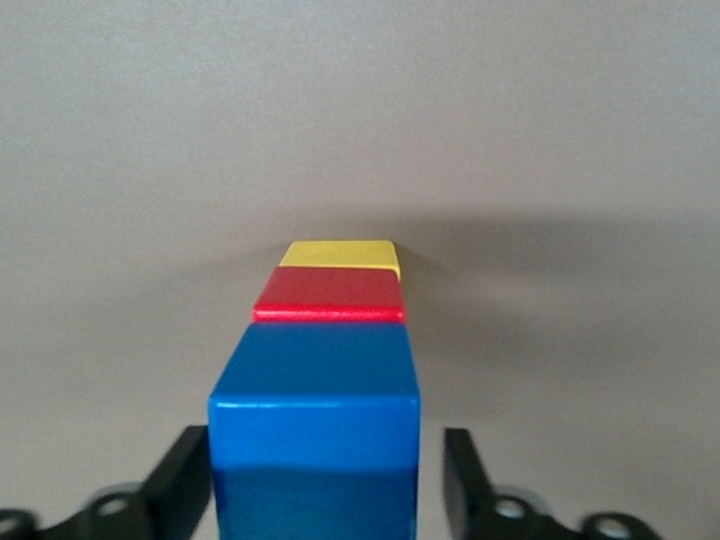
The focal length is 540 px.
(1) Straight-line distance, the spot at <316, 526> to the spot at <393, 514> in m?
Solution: 0.019 metres
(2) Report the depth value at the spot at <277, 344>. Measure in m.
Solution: 0.150 metres
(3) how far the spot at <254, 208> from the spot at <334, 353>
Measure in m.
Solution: 0.134 metres
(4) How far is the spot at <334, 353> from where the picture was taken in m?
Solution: 0.144 metres
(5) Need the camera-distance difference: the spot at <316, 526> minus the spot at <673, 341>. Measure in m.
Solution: -0.147 metres
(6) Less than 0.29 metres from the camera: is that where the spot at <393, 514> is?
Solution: yep
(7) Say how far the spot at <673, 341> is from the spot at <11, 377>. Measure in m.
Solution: 0.348 metres
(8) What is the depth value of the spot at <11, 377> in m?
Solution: 0.284 metres
